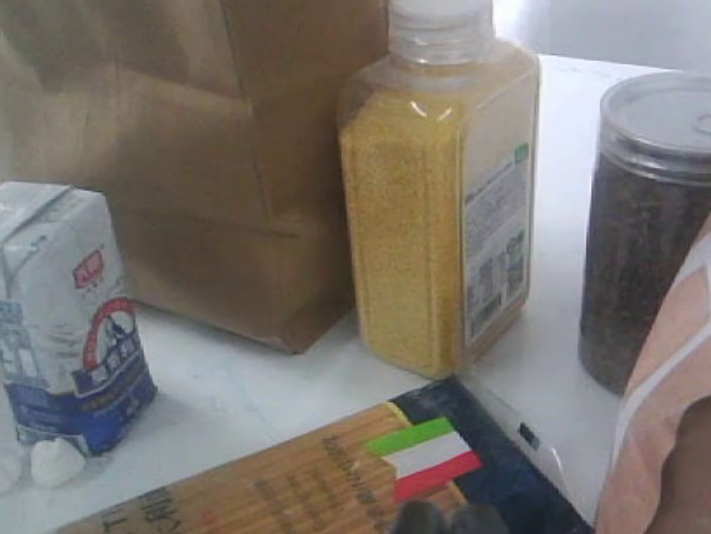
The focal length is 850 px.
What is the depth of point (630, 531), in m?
0.24
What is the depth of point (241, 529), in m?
0.29
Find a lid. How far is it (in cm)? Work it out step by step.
Location: (439, 21)
Edge pixels: (389, 23), (491, 23)
Size in pixels = 491 - 389 = 102 px
Real size: about 4.0 cm
Depth = focal length * real size / size in pixels = 850 * 4.0 / 102 = 33.3 cm
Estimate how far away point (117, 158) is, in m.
0.37
